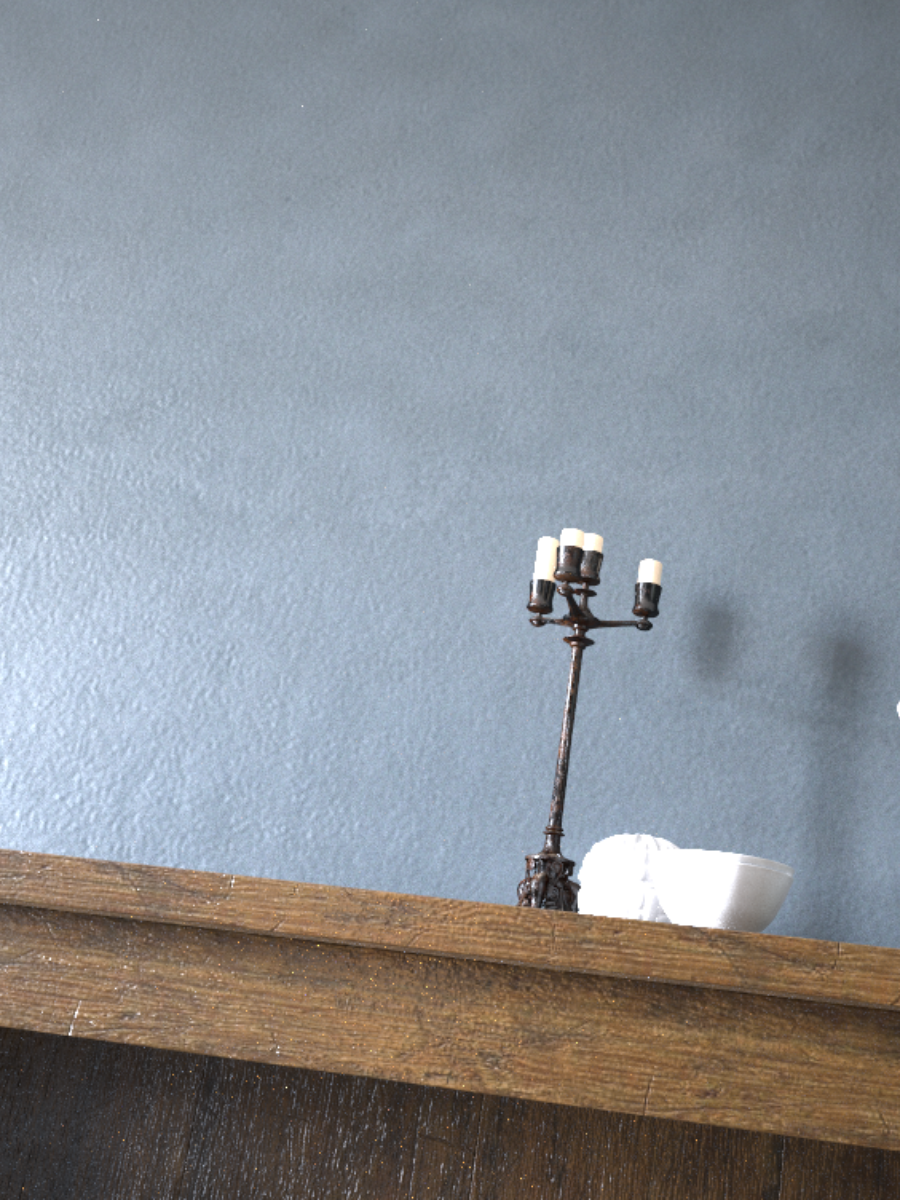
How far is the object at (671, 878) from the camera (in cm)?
121.8
